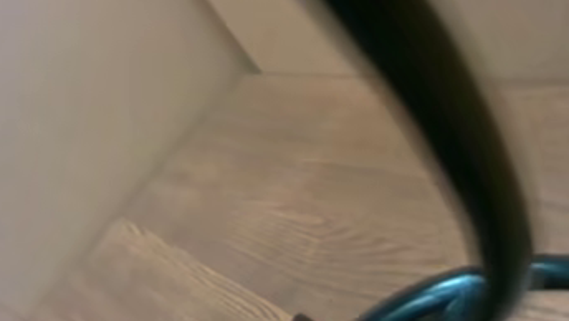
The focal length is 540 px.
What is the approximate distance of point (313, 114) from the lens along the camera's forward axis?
85.8 cm

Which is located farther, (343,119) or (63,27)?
(63,27)

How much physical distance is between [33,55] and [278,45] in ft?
1.302

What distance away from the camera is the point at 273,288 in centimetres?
63.5

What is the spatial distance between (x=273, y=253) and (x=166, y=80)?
49.3cm

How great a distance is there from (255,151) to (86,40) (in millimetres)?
346

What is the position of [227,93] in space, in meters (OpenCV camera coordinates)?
(-0.112, -0.134, 1.106)

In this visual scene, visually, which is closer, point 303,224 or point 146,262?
point 303,224

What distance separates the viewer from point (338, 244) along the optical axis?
62.3cm

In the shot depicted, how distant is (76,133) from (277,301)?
52.5cm

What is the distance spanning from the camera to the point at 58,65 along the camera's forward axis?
92.4cm

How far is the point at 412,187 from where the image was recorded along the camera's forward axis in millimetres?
617

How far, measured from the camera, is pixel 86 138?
3.169 feet

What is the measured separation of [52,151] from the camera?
93.3 centimetres

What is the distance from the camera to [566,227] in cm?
46.7

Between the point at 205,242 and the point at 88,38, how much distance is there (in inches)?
16.54

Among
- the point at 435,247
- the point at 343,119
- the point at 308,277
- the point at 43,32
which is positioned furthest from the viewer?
the point at 43,32

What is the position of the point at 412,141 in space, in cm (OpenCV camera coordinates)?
(16.4, -2.4, 67.5)

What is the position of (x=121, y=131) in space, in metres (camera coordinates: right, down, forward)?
(-0.291, -0.051, 1.001)

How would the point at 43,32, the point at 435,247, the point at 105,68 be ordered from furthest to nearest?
the point at 105,68 > the point at 43,32 > the point at 435,247

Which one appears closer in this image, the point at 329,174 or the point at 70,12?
the point at 329,174

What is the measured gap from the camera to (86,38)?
94.3 cm

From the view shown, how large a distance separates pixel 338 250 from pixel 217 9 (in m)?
0.580
